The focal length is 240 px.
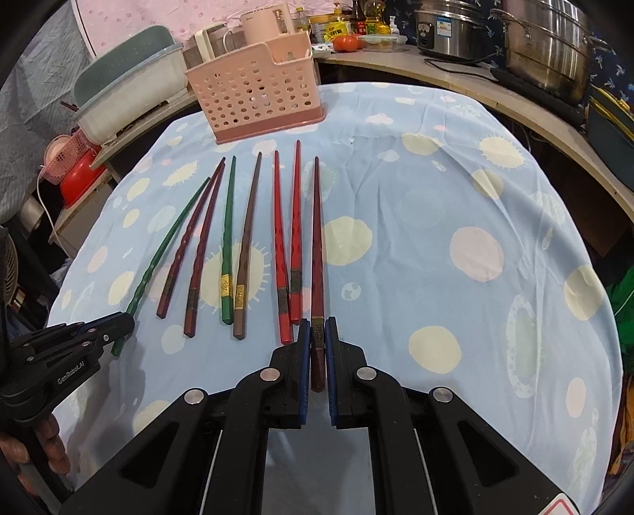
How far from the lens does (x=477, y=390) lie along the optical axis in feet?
0.364

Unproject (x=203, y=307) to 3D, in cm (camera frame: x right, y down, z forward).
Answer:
(-9.1, 3.2, 17.7)

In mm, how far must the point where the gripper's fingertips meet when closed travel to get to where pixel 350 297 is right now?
43

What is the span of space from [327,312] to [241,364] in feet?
0.220

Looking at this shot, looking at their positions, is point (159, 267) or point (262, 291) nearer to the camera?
point (262, 291)

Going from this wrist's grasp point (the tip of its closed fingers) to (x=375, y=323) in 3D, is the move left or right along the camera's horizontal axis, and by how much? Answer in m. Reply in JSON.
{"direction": "right", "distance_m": 0.034}

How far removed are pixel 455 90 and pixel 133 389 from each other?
668mm

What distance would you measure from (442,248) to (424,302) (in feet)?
0.154

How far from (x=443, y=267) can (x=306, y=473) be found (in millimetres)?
163

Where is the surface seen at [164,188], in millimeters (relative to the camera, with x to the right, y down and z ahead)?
(-231, -117, 302)

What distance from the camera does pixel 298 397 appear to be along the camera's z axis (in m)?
0.067

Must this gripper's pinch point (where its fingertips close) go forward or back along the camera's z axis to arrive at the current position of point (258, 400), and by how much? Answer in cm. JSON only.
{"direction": "back", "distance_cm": 6.8}

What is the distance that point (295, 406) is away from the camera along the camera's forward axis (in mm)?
64

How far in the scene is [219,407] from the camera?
64 mm

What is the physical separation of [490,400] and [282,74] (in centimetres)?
40.6

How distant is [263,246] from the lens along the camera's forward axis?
203mm

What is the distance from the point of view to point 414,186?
0.207 metres

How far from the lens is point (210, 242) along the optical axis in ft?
0.712

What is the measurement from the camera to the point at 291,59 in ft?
0.909

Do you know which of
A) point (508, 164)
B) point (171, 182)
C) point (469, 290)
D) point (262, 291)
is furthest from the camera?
point (171, 182)

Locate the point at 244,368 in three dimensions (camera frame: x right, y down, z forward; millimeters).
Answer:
(-48, 66, 146)

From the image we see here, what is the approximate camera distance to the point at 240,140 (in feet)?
1.086

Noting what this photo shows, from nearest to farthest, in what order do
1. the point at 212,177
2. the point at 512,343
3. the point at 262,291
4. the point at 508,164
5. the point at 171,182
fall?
the point at 512,343
the point at 262,291
the point at 508,164
the point at 212,177
the point at 171,182

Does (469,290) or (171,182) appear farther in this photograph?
(171,182)

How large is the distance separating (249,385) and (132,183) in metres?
0.473

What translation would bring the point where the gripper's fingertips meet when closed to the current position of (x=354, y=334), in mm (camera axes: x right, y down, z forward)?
(21, 6, 19)
